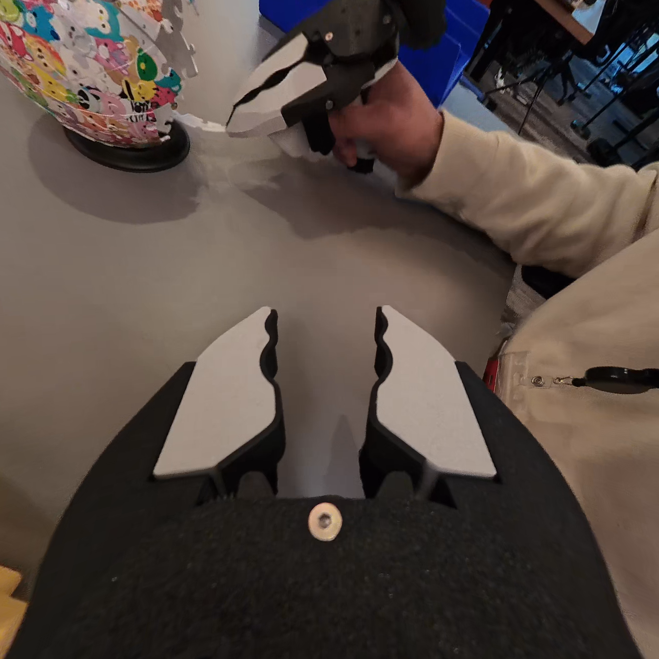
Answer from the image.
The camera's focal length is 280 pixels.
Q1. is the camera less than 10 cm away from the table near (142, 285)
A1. no

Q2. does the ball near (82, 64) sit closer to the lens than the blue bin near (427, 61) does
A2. yes

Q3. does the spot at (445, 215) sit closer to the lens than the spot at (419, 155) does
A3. no

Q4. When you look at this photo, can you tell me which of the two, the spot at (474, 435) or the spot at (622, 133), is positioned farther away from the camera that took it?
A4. Looking at the spot at (474, 435) and the spot at (622, 133), the one further back is the spot at (622, 133).

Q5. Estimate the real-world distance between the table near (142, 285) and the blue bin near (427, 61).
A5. The distance from the table near (142, 285) to the blue bin near (427, 61) is 42.0 cm.

